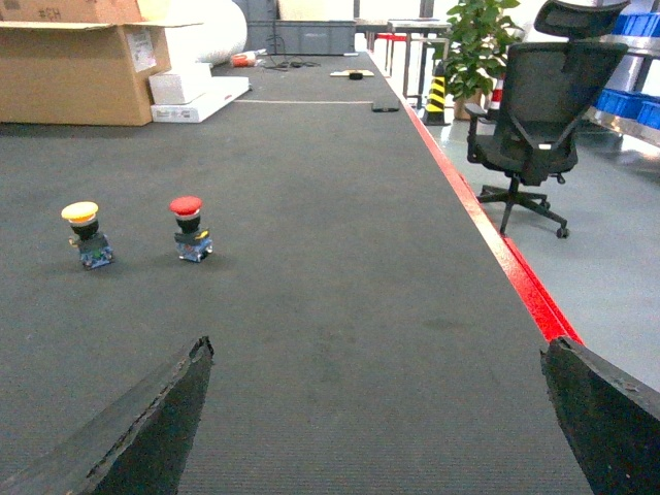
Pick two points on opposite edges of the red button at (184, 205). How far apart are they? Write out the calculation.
True span ≈ 3.9 cm
Edges: (169, 205), (201, 205)
Span in pixels = 201 − 169 = 32 px
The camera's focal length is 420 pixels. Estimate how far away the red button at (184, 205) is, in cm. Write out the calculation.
Depth = focal length × true span ÷ span in pixels = 420 × 3.9 ÷ 32 = 51.2 cm
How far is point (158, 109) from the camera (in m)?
1.17
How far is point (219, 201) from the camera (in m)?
0.72
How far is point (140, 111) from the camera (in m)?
1.13
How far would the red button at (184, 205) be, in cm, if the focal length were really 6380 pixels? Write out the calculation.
Depth = focal length × true span ÷ span in pixels = 6380 × 3.9 ÷ 32 = 777.6 cm
